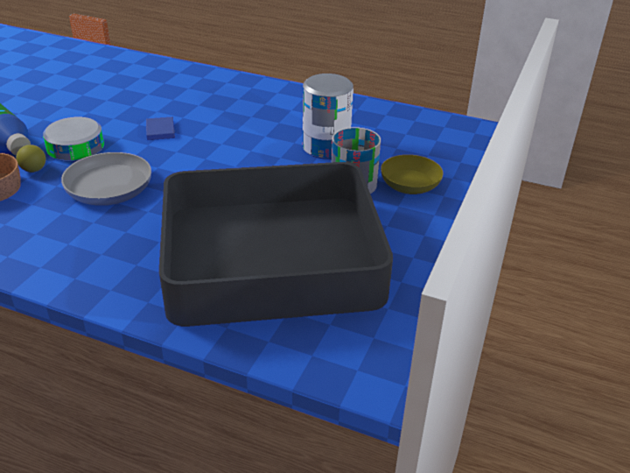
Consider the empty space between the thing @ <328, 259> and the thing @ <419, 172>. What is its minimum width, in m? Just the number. 0.057
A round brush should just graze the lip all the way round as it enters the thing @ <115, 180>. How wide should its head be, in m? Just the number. 0.119
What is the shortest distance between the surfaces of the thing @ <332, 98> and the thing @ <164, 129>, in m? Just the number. 0.204
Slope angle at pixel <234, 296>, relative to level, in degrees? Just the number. 90
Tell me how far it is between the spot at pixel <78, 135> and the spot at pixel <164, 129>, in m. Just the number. 0.136
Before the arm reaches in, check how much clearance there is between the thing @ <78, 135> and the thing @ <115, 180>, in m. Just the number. 0.023
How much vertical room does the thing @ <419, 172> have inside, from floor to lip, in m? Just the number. 0.019
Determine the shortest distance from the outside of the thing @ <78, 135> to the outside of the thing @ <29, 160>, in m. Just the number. 0.016
